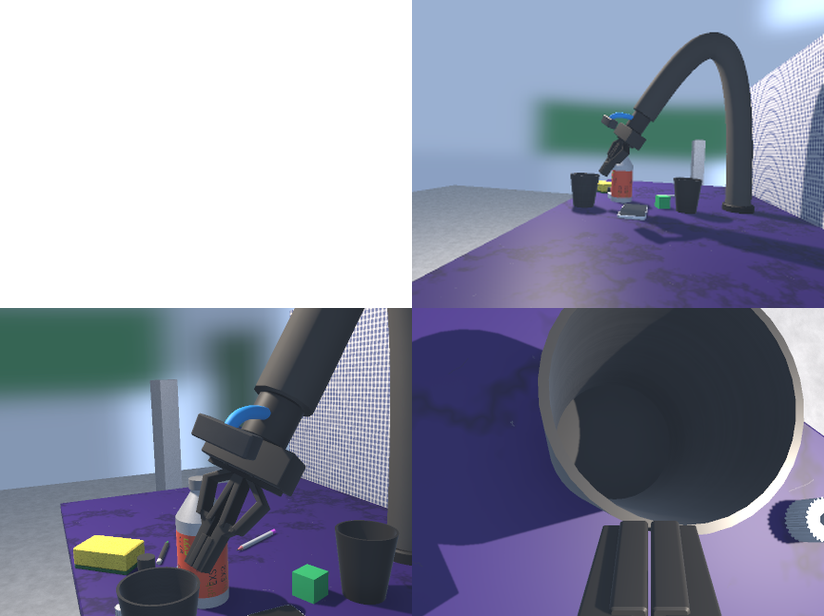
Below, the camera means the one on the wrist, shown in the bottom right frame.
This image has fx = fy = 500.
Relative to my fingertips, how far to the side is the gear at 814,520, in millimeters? Right: 78 mm
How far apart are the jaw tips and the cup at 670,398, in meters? 0.107 m
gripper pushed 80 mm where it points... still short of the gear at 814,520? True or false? True
